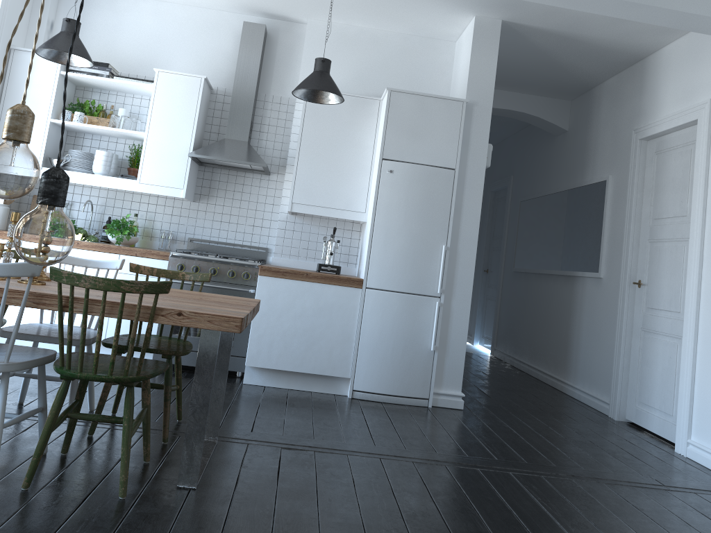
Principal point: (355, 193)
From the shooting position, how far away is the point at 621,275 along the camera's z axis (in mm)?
5214

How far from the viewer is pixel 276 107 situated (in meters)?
5.54

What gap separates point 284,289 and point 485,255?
538 centimetres

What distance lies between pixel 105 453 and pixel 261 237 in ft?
9.15

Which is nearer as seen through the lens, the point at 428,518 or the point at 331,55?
the point at 428,518

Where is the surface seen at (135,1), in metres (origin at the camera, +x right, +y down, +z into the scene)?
(-1.99, -1.74, 5.53)

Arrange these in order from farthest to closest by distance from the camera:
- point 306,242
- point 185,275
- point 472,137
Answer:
point 306,242, point 472,137, point 185,275

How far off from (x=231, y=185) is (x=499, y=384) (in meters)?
3.21

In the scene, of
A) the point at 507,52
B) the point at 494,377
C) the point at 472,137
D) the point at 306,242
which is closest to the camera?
the point at 472,137

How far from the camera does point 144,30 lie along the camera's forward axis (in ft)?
18.1

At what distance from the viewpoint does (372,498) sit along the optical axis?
103 inches

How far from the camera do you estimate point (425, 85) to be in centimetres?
553

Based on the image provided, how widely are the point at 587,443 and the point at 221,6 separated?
4.56 meters

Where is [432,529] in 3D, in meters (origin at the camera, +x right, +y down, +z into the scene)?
(0.30, 1.32, 2.40)

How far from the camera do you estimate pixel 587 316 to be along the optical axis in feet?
18.9

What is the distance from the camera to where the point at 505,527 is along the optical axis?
8.23 feet

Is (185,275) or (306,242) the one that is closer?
(185,275)

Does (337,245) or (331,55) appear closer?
(337,245)

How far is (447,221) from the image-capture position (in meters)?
4.71

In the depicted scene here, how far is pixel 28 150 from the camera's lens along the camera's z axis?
843 millimetres

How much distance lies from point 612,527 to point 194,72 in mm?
4605

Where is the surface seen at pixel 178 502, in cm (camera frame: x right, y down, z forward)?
(-68, 118, 234)

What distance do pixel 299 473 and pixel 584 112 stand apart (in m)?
5.02
